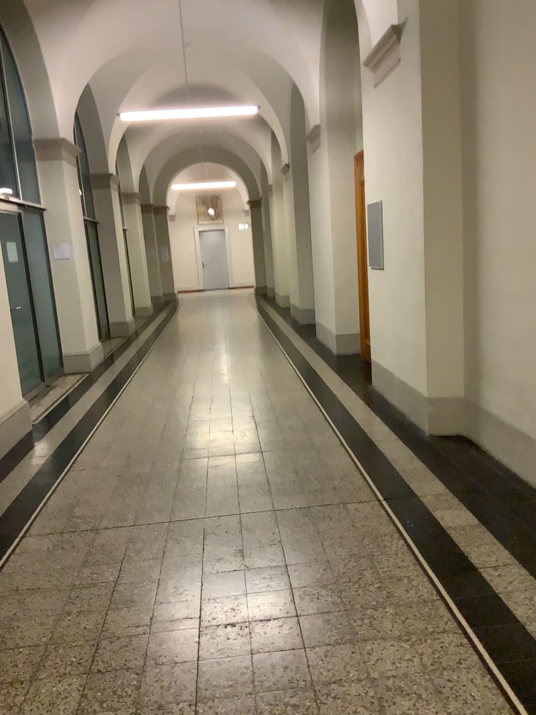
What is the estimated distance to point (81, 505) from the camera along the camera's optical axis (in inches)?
143

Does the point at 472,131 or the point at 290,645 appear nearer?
the point at 290,645

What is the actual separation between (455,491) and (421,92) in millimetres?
2690

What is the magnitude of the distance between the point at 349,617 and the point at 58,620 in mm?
1203

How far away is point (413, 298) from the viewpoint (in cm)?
468

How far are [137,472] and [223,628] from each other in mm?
1919

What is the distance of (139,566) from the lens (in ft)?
9.41

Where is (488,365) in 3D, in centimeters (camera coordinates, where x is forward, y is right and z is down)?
(397, 148, 11)

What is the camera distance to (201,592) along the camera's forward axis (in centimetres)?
263

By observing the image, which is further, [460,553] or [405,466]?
[405,466]

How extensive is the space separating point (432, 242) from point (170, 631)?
3093mm

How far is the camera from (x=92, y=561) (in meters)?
2.94

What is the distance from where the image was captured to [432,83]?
4.07 metres

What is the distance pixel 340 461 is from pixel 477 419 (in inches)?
39.9

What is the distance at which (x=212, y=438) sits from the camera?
187 inches

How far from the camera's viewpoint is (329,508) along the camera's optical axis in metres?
3.38

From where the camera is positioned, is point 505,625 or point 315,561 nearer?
point 505,625

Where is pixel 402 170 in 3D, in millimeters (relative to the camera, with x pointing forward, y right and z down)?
(4602, 1047, -1387)

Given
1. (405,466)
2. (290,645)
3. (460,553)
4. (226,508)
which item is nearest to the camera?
(290,645)

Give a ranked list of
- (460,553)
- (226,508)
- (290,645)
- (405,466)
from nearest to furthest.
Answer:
(290,645) → (460,553) → (226,508) → (405,466)

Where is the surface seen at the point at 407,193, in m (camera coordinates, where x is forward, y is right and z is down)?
(4.56, 1.08, -1.20)

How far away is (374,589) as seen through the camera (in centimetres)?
256

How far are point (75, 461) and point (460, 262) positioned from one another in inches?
125
